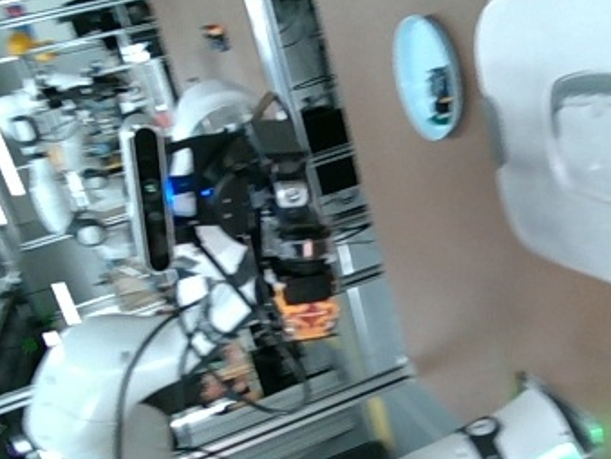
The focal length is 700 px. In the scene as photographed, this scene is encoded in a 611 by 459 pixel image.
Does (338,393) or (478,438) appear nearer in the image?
(478,438)

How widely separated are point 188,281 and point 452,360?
920mm

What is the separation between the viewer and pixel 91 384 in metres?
0.729

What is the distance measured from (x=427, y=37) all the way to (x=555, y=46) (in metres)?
0.533

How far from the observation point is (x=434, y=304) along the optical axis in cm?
136.8

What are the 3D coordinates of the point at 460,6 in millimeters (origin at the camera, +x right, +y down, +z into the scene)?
(207, -296, 944)

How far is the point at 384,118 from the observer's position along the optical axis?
52.28 inches

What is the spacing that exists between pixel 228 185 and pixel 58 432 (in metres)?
0.405

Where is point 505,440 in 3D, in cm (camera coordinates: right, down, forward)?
(29.5, 31.2, 98.7)

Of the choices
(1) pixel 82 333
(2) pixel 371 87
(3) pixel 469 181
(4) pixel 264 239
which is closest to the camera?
(4) pixel 264 239

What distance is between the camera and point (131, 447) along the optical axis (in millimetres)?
766

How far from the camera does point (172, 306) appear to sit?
0.638 meters

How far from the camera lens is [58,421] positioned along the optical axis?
747mm

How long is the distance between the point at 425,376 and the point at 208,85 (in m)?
1.061

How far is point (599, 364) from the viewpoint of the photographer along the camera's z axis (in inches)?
33.70

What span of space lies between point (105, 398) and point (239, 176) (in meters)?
0.353

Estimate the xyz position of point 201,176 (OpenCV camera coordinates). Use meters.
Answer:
(-0.071, -0.036, 0.508)

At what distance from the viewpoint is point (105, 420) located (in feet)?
2.412

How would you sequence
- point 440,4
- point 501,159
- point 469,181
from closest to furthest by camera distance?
point 501,159, point 440,4, point 469,181

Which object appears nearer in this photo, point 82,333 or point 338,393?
point 82,333

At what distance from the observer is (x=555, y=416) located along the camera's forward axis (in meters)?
0.986

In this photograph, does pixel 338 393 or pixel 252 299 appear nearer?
pixel 252 299

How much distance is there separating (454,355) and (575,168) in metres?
0.864
